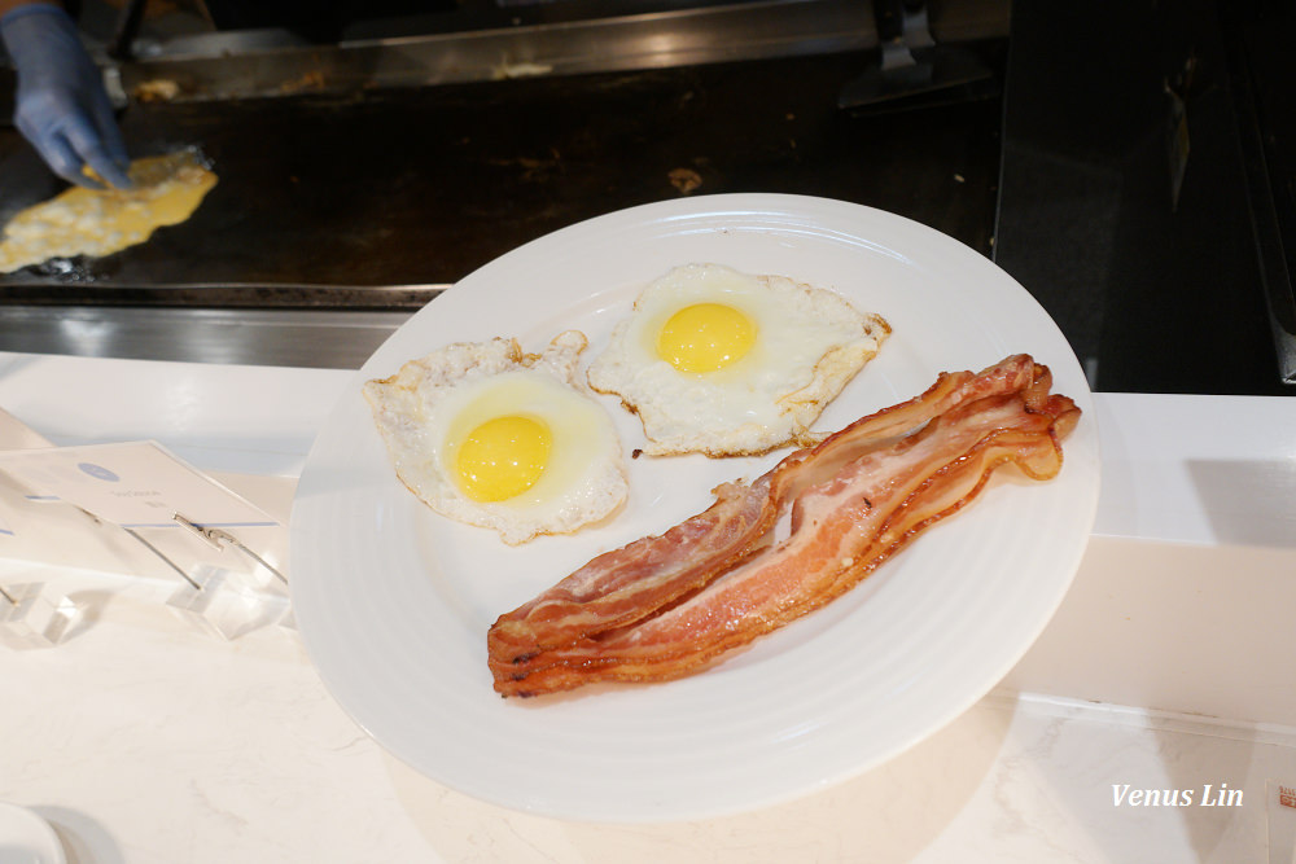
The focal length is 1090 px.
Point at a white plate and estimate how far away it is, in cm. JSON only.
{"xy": [791, 680], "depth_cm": 30.0}
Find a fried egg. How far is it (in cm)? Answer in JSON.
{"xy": [732, 360], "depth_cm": 40.4}
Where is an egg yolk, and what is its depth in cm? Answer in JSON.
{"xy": [705, 337], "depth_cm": 40.4}
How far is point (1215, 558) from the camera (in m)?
0.324
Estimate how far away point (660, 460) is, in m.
0.384
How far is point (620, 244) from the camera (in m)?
0.445
